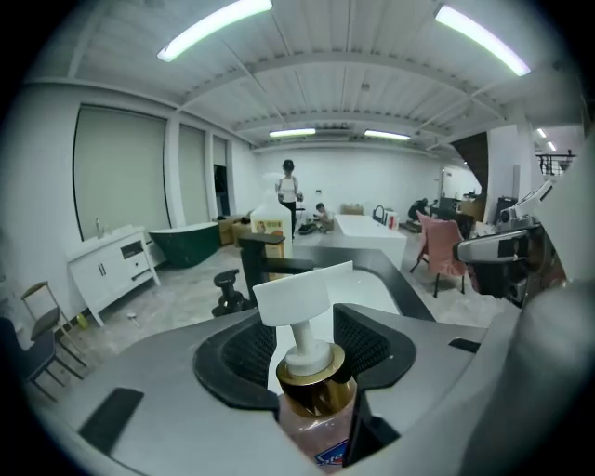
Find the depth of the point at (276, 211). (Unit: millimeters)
About 329 mm
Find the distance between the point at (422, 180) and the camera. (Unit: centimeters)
About 383.0 cm
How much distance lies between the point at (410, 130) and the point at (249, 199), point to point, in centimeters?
About 516.3 cm
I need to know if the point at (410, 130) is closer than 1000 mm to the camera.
No
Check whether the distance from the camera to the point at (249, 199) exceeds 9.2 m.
No
